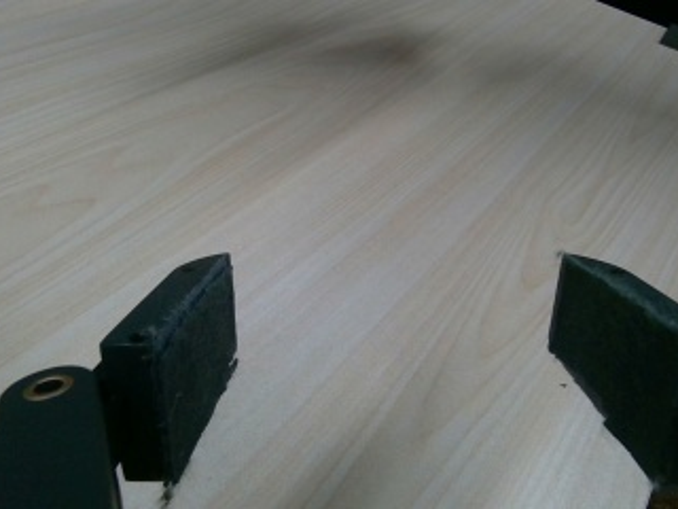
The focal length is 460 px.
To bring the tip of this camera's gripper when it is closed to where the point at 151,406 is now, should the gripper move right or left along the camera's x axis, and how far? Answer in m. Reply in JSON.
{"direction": "left", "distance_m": 0.042}

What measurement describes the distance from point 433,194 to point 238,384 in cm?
12.9

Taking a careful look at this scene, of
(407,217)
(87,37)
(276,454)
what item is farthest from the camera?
(87,37)

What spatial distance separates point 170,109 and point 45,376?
0.209 m

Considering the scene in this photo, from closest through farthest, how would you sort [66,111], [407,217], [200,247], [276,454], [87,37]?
1. [276,454]
2. [200,247]
3. [407,217]
4. [66,111]
5. [87,37]

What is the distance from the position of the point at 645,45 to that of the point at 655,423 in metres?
0.405

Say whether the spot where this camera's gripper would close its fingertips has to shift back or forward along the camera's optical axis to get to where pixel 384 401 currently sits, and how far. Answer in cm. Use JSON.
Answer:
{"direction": "forward", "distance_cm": 4.5}

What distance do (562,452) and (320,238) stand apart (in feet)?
0.399

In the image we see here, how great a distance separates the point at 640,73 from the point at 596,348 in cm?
34.0

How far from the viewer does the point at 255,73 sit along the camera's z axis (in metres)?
0.278

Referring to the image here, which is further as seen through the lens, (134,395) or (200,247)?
(200,247)

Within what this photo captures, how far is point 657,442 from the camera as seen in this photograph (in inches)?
2.72

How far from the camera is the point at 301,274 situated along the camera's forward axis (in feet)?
0.616

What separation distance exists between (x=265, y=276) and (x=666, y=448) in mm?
144

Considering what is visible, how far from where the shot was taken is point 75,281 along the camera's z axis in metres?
0.176

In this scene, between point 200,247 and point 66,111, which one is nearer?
point 200,247

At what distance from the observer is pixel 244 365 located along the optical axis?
6.35 inches

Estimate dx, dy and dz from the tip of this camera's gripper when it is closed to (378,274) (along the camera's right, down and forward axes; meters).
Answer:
(0.003, 0.002, 0.079)

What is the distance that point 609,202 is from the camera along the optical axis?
0.234 meters

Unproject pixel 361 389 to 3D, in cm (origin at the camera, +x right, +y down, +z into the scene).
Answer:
(0.8, 4.7, 15.9)

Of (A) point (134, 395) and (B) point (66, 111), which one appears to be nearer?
(A) point (134, 395)

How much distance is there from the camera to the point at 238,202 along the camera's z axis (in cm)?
21.0

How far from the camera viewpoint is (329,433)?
149 millimetres

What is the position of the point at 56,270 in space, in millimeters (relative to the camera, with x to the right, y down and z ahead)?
(-109, 6, 179)

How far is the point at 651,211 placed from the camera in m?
0.233

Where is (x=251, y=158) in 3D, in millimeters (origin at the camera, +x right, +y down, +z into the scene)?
(-44, -48, 229)

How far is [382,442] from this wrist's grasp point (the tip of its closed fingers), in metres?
0.066
